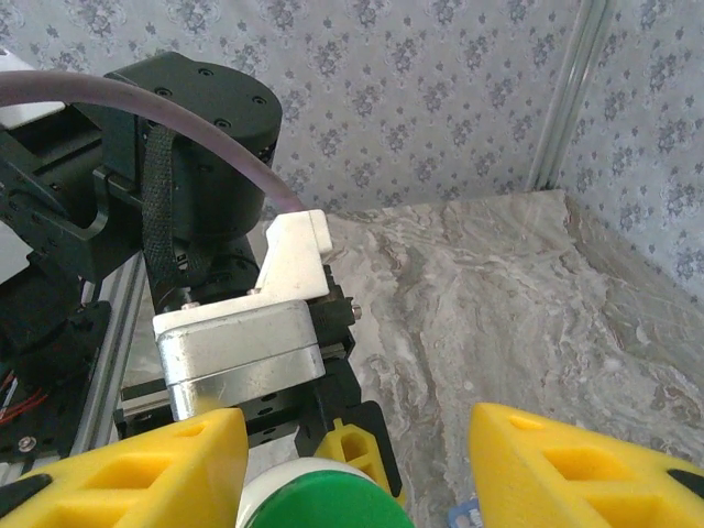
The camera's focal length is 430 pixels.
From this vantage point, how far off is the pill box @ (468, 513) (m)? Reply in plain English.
The camera is separated from the pill box @ (468, 513) by 0.343m.

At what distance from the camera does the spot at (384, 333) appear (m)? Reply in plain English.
The spot at (384, 333) sits 0.514m from the camera.

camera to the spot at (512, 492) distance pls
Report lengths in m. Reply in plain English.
The estimated depth of the spot at (512, 492) from the camera is 0.071m.

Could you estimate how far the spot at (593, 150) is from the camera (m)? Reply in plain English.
The camera is separated from the spot at (593, 150) by 0.715m.

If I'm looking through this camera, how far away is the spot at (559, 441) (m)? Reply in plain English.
From the lens, the spot at (559, 441) is about 0.072m away.

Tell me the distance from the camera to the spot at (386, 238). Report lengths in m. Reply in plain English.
The spot at (386, 238) is at a depth of 0.662m.

